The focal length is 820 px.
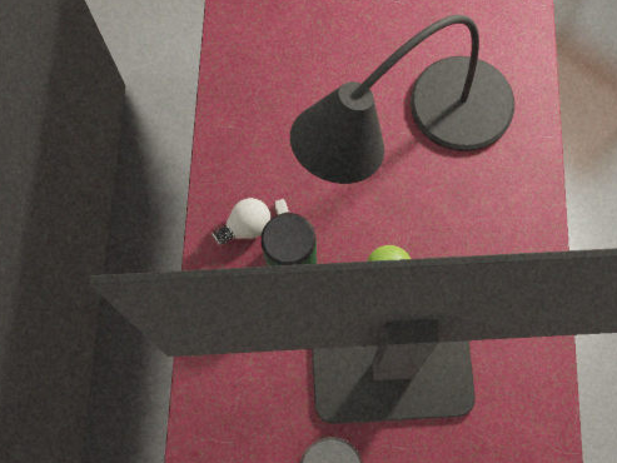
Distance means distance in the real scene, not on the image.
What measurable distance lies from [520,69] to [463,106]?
122 mm

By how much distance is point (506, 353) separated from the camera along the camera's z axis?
1.15 m

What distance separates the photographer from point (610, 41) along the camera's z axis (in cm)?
220.0

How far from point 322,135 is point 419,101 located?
0.37 meters

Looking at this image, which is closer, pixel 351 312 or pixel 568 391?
pixel 351 312

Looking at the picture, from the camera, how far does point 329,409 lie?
111.6 centimetres

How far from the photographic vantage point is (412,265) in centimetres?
68.4

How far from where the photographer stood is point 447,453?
3.625 ft

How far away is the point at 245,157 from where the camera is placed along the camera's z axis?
1.25m

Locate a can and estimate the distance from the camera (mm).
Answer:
(288, 240), 1088 mm

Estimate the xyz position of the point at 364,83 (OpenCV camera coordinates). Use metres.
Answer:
(0.062, -0.163, 0.901)

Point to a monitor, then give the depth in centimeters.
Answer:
(413, 314), 86.0 centimeters

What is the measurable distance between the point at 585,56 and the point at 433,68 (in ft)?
3.58

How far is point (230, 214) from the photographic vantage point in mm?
1176

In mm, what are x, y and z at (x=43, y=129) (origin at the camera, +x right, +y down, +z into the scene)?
(-508, -195, 1582)

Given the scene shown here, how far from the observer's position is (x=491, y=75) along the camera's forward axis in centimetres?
126.2

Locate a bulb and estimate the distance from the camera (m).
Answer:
[243,222], 1.159 m

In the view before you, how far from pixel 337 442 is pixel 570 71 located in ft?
4.78
